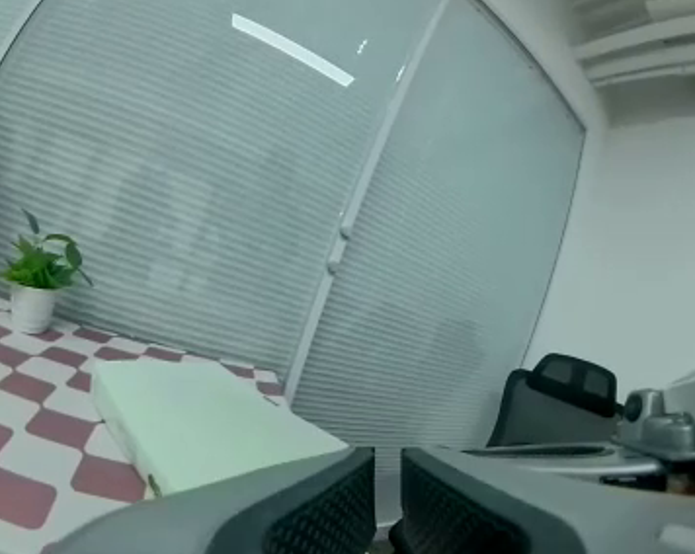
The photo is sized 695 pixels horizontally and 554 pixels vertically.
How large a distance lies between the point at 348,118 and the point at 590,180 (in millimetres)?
1482

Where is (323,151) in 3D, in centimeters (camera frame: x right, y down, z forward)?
(-7.3, -35.7, 81.8)

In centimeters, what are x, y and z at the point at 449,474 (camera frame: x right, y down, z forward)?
(3.1, 6.3, 7.8)

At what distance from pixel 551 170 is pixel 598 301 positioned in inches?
27.43

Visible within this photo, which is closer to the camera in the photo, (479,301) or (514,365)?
(479,301)

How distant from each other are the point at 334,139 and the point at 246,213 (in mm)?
326

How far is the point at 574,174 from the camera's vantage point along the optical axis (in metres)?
1.33

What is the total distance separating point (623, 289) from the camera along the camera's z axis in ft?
3.48

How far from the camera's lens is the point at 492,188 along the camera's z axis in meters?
1.08

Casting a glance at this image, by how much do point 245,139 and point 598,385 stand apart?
4.667ft

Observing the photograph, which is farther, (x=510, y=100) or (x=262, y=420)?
(x=510, y=100)

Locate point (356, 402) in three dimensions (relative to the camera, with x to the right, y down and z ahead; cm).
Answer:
(2.3, 42.0, 93.1)

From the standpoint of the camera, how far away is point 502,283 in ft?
3.79

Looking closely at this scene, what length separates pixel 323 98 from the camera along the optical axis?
2.622 feet

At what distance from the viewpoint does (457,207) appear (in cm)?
101.8

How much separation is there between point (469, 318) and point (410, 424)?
481mm

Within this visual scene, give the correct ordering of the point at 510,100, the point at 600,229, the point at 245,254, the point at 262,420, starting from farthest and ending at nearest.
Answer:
the point at 600,229 → the point at 510,100 → the point at 245,254 → the point at 262,420

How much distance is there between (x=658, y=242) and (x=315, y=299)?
64.48 inches

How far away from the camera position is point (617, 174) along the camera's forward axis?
125.5 cm

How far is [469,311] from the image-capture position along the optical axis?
3.580 ft

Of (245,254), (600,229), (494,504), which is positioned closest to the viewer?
(494,504)

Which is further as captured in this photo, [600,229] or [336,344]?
[600,229]

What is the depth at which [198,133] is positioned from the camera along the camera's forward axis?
690mm
